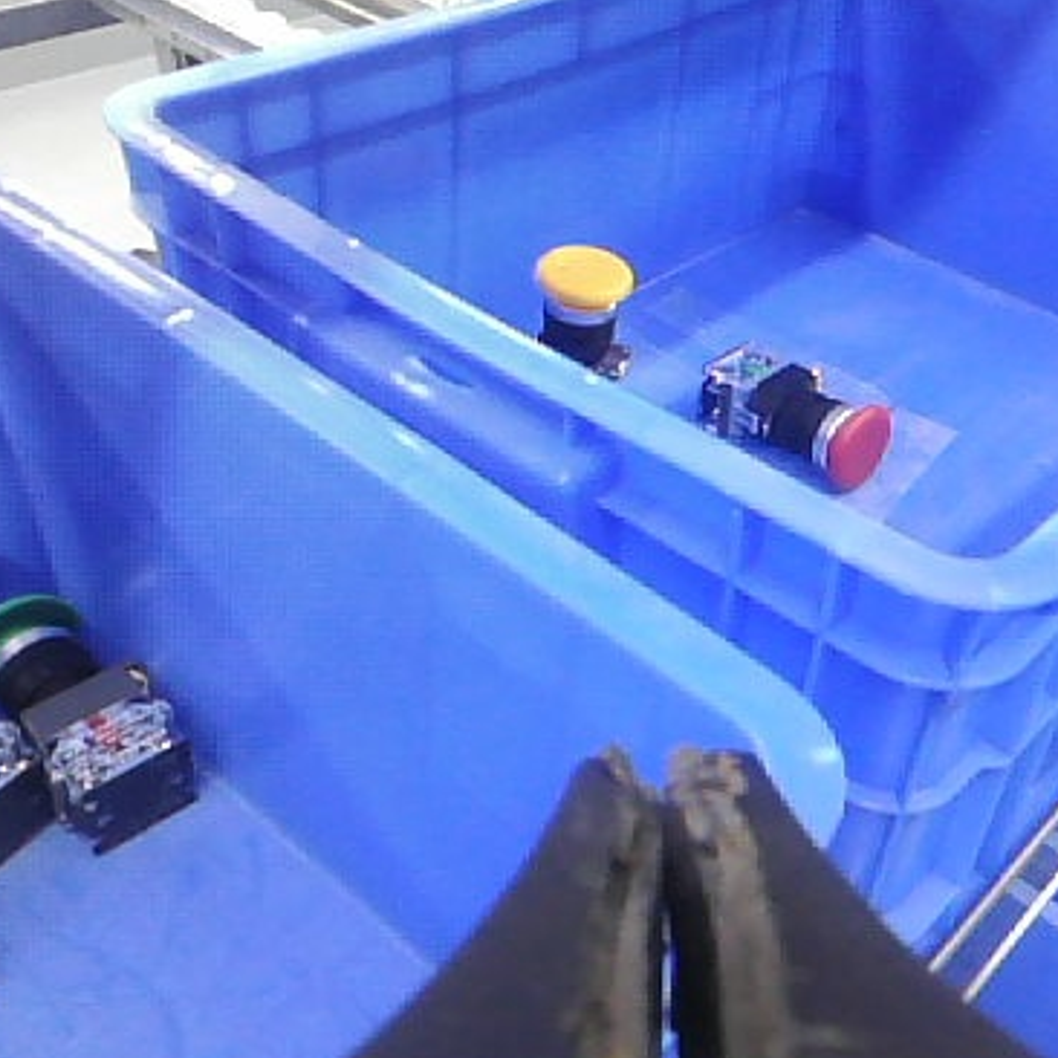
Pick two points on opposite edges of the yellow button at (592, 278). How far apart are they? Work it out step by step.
Actual size ~ 3.7 cm
Edges: (539, 278), (634, 278)
Size in pixels = 634 - 539 = 95 px
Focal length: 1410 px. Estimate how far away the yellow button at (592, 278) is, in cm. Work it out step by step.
Distance = focal length * actual size / size in pixels = 1410 * 3.7 / 95 = 54.9 cm
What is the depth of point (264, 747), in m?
0.41
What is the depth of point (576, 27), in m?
0.56
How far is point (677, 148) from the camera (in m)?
0.66
